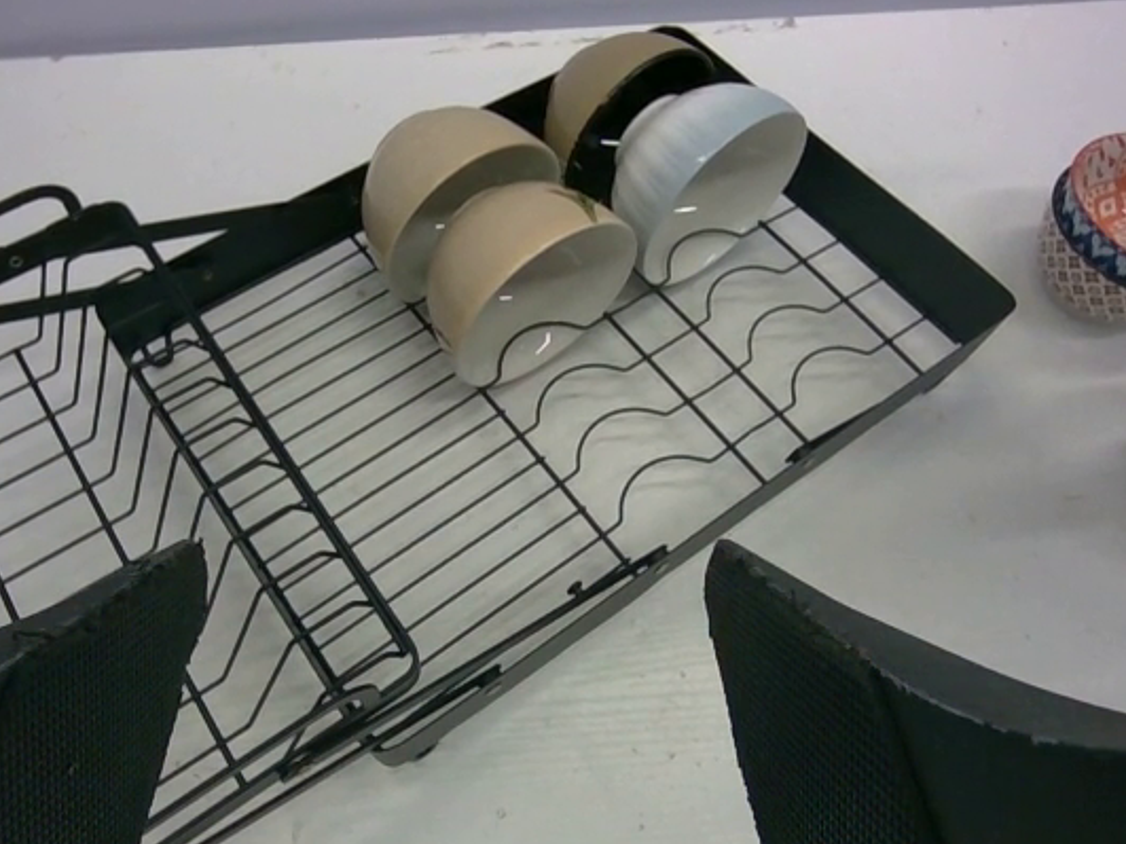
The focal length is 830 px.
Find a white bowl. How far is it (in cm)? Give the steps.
Position in the image: (705, 159)
Edge pixels: (636, 231), (774, 93)
Size in the image = √((774 - 636)² + (231 - 93)²) = 195 px
True size ≈ 9.9 cm
Depth = focal length · true size / size in the image = 830 · 9.9 / 195 = 42.1 cm
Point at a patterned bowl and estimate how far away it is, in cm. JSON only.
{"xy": [1078, 282], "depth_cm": 48.8}
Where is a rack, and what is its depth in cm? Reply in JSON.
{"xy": [415, 531], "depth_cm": 44.4}
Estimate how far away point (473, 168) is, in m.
0.414
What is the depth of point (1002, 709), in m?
0.072
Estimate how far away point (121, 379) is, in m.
0.482
